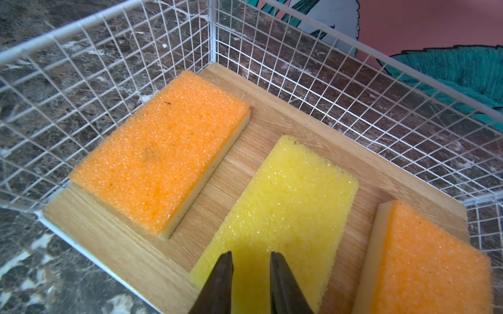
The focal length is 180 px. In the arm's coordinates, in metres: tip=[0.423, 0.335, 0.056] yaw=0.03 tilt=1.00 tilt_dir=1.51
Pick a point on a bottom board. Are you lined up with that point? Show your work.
Bottom board: at (152, 263)
Where the gripper would land, going straight down: (244, 263)
Gap right in the picture ≈ -0.056 m
Gap up in the picture ≈ 0.001 m
Picture right, in the arm's axes = (cos(yaw), sin(yaw)) = (cos(0.03), sin(0.03)) = (1.000, 0.030)
Picture up, in the arm's axes = (-sin(yaw), cos(yaw)) = (-0.030, 1.000)
Move = gap right · picture right + gap up · picture up = -0.056 · (1.000, 0.030) + 0.001 · (-0.030, 1.000) = (-0.056, -0.001) m
Goal = tip + move = (0.423, 0.335) + (-0.056, -0.001) = (0.367, 0.334) m
Distance to move = √((-0.056)² + (-0.001)²) = 0.056 m
Lined up (within 0.02 m)? 0.056 ≥ 0.02, so no
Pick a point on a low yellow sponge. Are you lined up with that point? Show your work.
Low yellow sponge: at (287, 216)
Where the gripper would land, going straight down: (244, 263)
Gap right in the picture ≈ 0.028 m
Gap up in the picture ≈ 0.025 m
Picture right, in the arm's axes = (cos(yaw), sin(yaw)) = (cos(0.03), sin(0.03)) = (1.000, 0.030)
Picture up, in the arm's axes = (-sin(yaw), cos(yaw)) = (-0.030, 1.000)
Move = gap right · picture right + gap up · picture up = 0.028 · (1.000, 0.030) + 0.025 · (-0.030, 1.000) = (0.027, 0.026) m
Goal = tip + move = (0.423, 0.335) + (0.027, 0.026) = (0.450, 0.361) m
Distance to move = √(0.027² + 0.026²) = 0.037 m
Lined up (within 0.02 m)? 0.037 ≥ 0.02, so no
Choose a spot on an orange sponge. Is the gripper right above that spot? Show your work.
Orange sponge: at (147, 171)
Where the gripper would land, going straight down: (244, 263)
Gap right in the picture ≈ -0.065 m
Gap up in the picture ≈ 0.050 m
Picture right, in the arm's axes = (cos(yaw), sin(yaw)) = (cos(0.03), sin(0.03)) = (1.000, 0.030)
Picture up, in the arm's axes = (-sin(yaw), cos(yaw)) = (-0.030, 1.000)
Move = gap right · picture right + gap up · picture up = -0.065 · (1.000, 0.030) + 0.050 · (-0.030, 1.000) = (-0.067, 0.048) m
Goal = tip + move = (0.423, 0.335) + (-0.067, 0.048) = (0.356, 0.383) m
Distance to move = √((-0.067)² + 0.048²) = 0.082 m
Lined up (within 0.02 m)? 0.082 ≥ 0.02, so no
